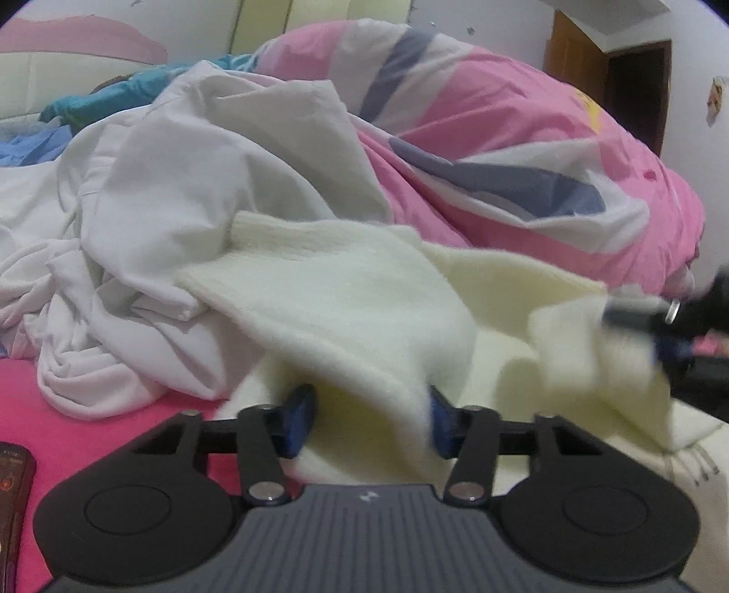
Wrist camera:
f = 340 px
From the lens, the pink sheet at column 91, row 429 is about 0.130 meters away.
From where the picture was taken, the crumpled white garment at column 151, row 219 is about 0.173 meters away.
The point at column 491, row 448 sits 0.076 meters from the camera.
The pink sheet at column 91, row 429 and the crumpled white garment at column 151, row 219 are 0.128 meters apart.
Seen from the camera, the point at column 220, row 179 lies at a depth of 0.196 meters.
The camera is separated from the point at column 197, row 440 by 0.078 meters.
